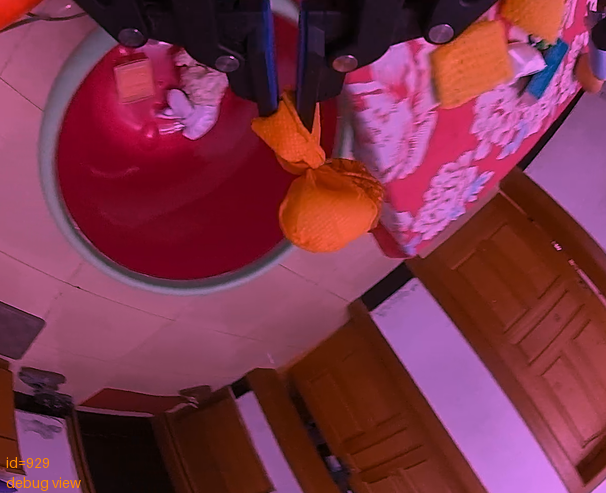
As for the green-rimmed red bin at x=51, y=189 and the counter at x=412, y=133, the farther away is the counter.
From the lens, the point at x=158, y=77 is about 12.7 inches away.
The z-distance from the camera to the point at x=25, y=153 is 19.6 inches.
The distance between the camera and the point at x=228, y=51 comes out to 2.5 inches.
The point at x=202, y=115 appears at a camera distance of 14.6 inches.
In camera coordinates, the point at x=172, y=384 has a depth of 70.2 inches.
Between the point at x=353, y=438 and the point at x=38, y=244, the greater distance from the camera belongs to the point at x=353, y=438.
